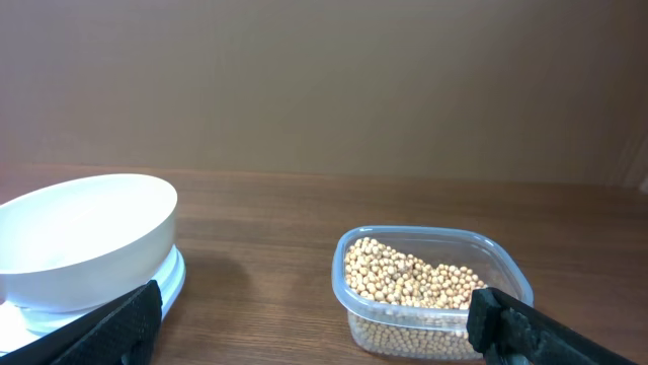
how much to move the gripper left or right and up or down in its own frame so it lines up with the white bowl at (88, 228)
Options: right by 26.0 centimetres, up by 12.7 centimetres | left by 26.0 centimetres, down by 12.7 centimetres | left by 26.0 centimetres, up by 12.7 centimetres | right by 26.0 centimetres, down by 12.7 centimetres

left by 26.0 centimetres, down by 12.7 centimetres

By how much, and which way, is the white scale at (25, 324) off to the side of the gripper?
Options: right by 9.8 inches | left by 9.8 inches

left by 9.8 inches

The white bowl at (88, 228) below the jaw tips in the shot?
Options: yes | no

no

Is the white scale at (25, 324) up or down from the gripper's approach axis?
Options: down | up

down

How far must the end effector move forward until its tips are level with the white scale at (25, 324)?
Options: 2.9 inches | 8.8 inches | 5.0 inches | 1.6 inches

5.0 inches

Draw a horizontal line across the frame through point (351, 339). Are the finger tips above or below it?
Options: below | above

above

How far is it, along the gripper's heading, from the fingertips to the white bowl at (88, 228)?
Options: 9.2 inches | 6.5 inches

9.2 inches

